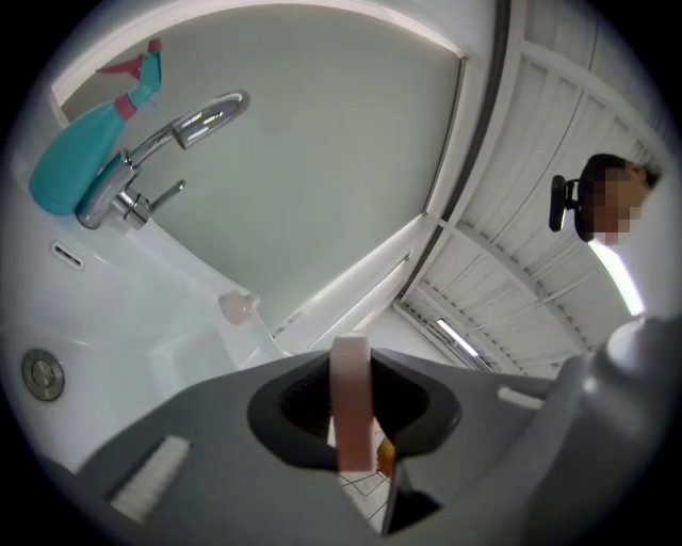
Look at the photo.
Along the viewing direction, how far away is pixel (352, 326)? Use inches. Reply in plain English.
82.5 inches from the camera.
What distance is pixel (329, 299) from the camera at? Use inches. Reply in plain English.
It's 51.0 inches away.
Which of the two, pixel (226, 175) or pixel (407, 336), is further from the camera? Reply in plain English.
Pixel (407, 336) is deeper.
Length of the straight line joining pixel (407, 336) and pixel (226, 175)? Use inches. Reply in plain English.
That's roughly 168.4 inches.
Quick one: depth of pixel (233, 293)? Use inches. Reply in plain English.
Around 15.4 inches.
